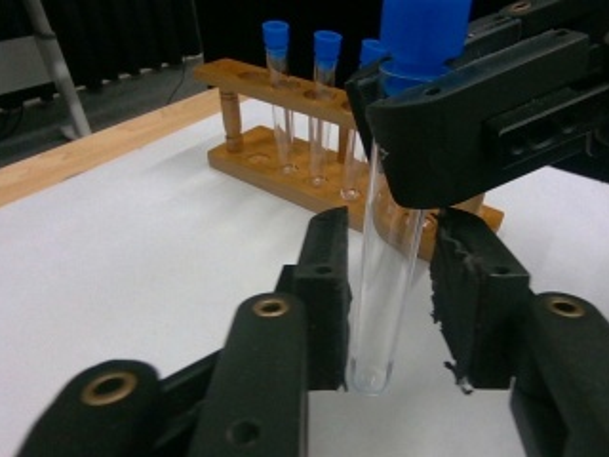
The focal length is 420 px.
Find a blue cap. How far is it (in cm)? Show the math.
Pixel: (425, 23)
Edges: (383, 44), (463, 44)
Apparent size = 463 - 383 = 80 px
Real size: about 1.7 cm
Depth = focal length * real size / apparent size = 420 * 1.7 / 80 = 8.9 cm
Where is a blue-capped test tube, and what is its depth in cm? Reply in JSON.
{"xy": [275, 27], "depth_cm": 26.4}
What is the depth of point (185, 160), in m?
0.368
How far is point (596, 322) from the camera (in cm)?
6.6
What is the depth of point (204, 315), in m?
0.238
